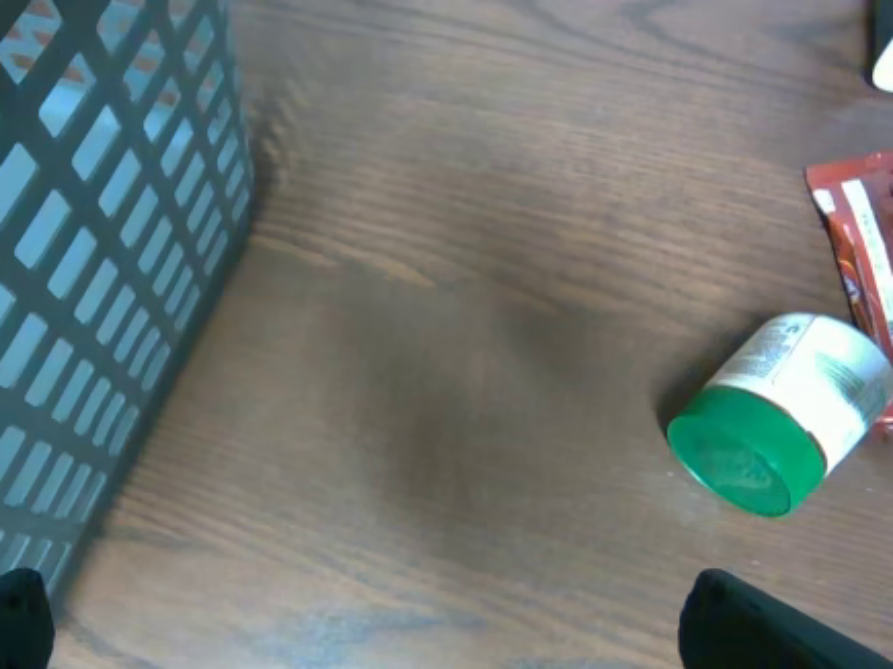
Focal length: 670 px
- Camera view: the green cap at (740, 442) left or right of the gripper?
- Right.
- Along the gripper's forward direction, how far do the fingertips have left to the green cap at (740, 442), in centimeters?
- 18.5 cm.
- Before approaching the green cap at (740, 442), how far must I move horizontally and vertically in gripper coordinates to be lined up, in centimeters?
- Right 17.2 cm, down 8.9 cm.
